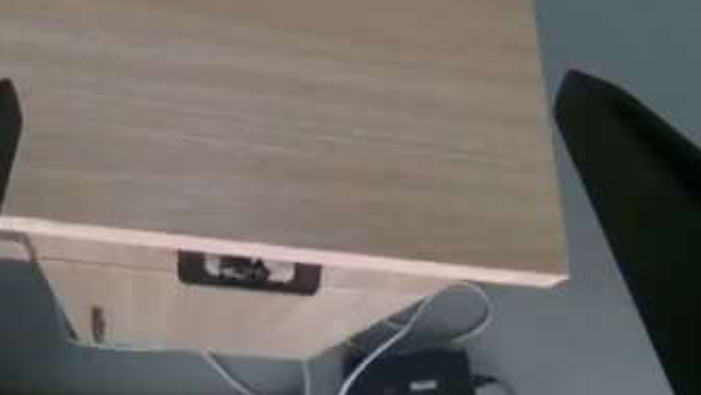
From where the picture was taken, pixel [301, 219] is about 0.425 m away.
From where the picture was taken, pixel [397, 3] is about 0.518 m away.
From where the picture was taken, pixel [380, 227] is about 0.444 m away.
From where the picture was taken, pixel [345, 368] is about 1.107 m away.
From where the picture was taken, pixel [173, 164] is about 0.410 m away.
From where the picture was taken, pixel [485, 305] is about 1.228 m away.
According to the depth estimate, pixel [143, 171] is 0.403 m from the camera.
